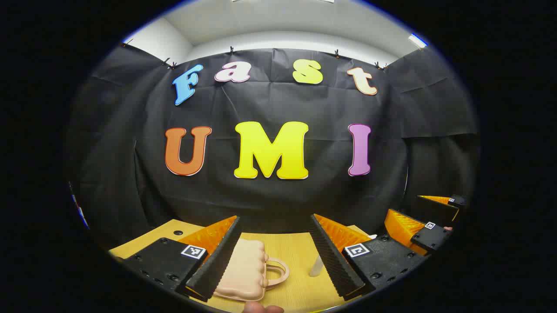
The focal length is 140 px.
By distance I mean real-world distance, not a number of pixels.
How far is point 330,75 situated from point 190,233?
124.7 centimetres

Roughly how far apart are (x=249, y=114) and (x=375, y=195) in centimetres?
82.3

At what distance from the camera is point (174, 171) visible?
57.7cm

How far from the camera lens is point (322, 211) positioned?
591mm

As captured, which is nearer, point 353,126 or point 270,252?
point 270,252

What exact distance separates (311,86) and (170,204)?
42.46 inches

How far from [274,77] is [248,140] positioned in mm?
427

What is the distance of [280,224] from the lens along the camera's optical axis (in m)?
0.584

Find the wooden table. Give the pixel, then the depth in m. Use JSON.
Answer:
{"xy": [296, 256], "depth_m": 0.406}

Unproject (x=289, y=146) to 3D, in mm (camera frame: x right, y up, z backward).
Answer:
(52, 57, -599)

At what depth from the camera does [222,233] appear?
9.6 cm

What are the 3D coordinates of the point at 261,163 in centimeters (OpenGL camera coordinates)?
(-7.1, -2.7, -59.1)

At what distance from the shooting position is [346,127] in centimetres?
61.6

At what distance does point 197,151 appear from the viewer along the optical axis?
58.9cm

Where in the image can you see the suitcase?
(243, 271)

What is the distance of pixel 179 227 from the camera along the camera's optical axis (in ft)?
1.630

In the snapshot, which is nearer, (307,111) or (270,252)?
(270,252)

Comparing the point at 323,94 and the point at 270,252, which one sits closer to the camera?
the point at 270,252

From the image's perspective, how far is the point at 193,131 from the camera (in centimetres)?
59.8
